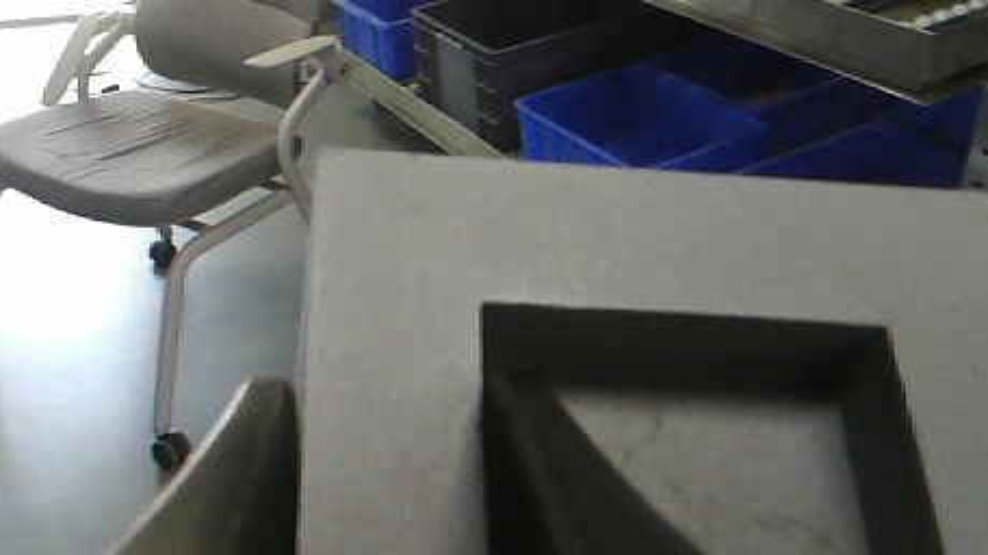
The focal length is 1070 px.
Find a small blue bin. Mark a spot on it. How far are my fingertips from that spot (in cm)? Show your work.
Where the fingertips would meet: pixel (392, 448), depth ≈ 12.0 cm
Small blue bin: pixel (633, 115), depth ≈ 236.3 cm
Ahead = object depth − fingertip depth = 236.3 − 12.0 = 224.3 cm
Right of the fingertips ≈ 53.7 cm
Down from the fingertips ≈ -17.3 cm
Distance = √(ahead² + right² + down²) = √(224.3² + 53.7² + (-17.3)²) = 231.3 cm
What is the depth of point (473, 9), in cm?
253.3
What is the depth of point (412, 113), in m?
2.74
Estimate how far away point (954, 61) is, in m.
1.44
